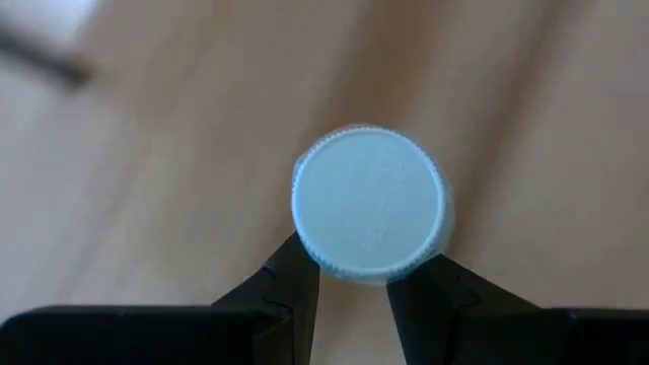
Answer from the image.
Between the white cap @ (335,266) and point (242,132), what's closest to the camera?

the white cap @ (335,266)

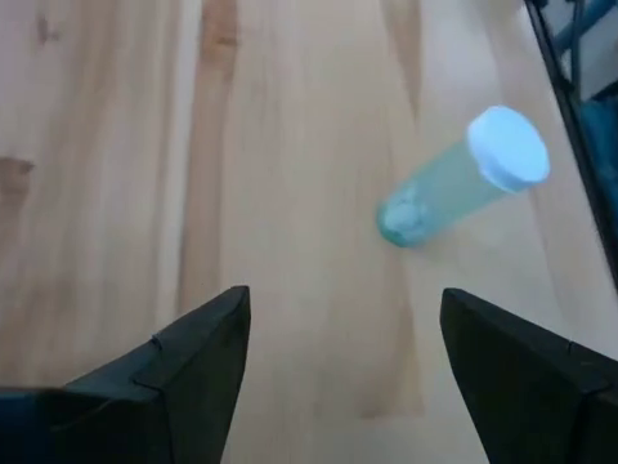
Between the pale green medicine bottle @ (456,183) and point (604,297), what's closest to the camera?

the pale green medicine bottle @ (456,183)

